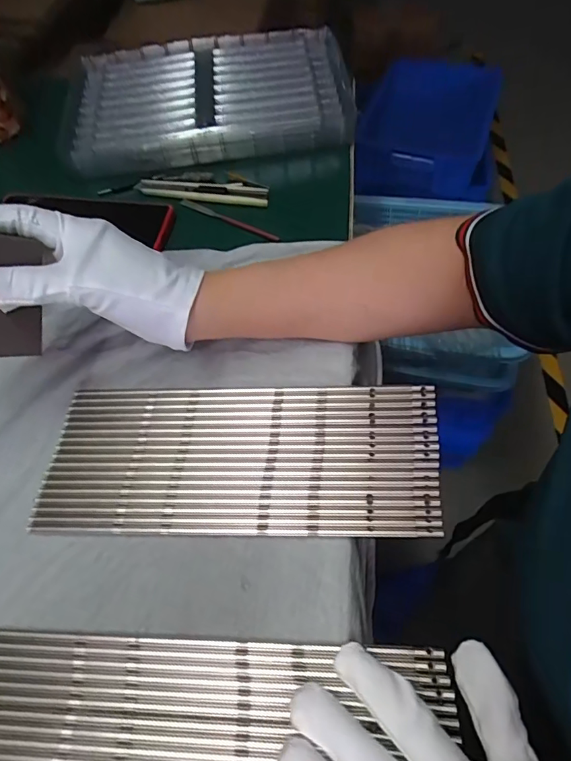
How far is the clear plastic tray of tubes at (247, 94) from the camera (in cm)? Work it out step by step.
Edge pixels: (61, 126), (352, 83)
Actual size ≈ 30.4 cm
Apparent size = √((352 - 61)² + (126 - 83)²) = 294 px
Focal length ≈ 470 px
Distance = focal length × actual size / apparent size = 470 × 30.4 / 294 = 48.6 cm
